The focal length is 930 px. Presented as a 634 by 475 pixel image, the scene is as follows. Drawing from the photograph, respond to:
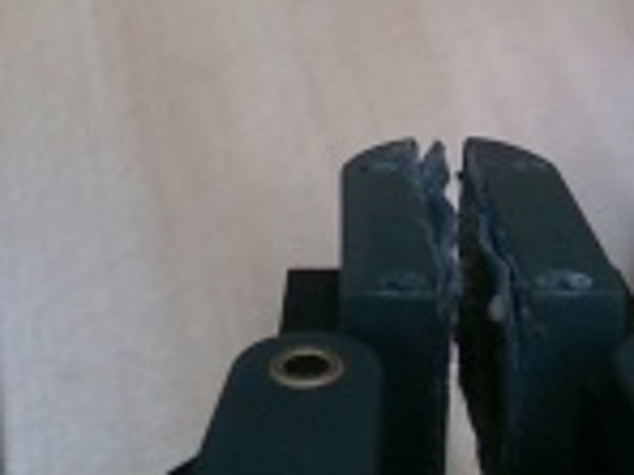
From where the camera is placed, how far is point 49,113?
16.2cm

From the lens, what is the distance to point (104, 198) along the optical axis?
0.154 m

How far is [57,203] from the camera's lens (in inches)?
6.07

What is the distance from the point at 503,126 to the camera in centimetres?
14.8

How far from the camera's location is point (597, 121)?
0.479ft

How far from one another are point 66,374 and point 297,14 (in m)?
0.072

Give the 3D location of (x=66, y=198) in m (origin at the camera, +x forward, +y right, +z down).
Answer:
(0.155, -0.041, -0.007)

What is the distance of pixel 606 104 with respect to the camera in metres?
0.147

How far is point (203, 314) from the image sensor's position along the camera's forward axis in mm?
142

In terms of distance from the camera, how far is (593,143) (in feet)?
0.475

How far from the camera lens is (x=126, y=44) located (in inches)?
6.55

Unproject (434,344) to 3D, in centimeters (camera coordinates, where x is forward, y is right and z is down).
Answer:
(7.6, 1.0, 0.9)

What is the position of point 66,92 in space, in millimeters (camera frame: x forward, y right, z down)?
(164, -44, -26)
